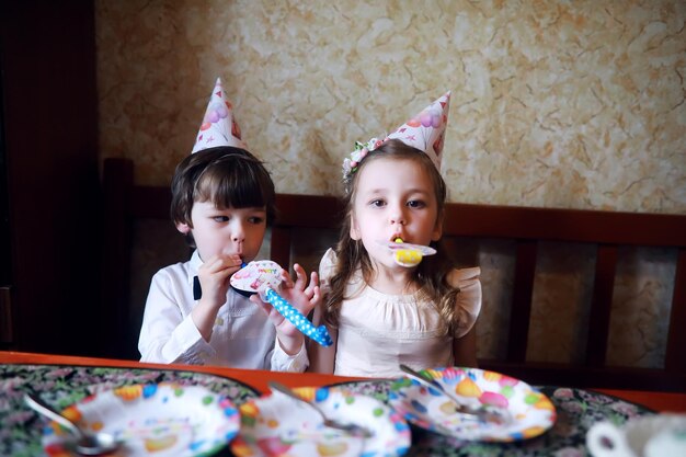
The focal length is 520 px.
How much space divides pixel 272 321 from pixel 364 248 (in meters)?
0.26

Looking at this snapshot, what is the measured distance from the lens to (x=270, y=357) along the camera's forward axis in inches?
46.2

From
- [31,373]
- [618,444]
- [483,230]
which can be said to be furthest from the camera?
[483,230]

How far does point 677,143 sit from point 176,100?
1341 mm

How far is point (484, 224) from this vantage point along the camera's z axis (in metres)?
1.35

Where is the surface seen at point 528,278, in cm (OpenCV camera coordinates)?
(49, 13, 138)

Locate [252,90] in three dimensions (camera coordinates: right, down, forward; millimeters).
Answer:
(-242, -369, 1396)

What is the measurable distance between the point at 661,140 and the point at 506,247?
1.59ft

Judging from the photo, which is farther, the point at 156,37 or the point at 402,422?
the point at 156,37

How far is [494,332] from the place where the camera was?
1493 mm

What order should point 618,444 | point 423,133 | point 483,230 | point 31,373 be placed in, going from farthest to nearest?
point 483,230 → point 423,133 → point 31,373 → point 618,444

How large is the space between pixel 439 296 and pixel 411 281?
7cm

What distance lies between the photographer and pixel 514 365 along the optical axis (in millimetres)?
1417

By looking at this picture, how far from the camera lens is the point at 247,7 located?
4.47 feet

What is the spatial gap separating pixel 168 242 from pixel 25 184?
0.43 meters

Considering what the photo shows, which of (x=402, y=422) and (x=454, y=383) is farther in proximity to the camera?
(x=454, y=383)

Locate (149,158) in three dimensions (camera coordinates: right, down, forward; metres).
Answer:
(-0.53, -0.19, 1.43)

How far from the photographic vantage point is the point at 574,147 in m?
1.39

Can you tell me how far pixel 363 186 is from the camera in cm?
105

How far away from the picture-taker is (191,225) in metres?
1.12

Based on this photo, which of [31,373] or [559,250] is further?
[559,250]

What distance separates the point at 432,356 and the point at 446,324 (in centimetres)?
7

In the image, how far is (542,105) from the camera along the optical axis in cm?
137
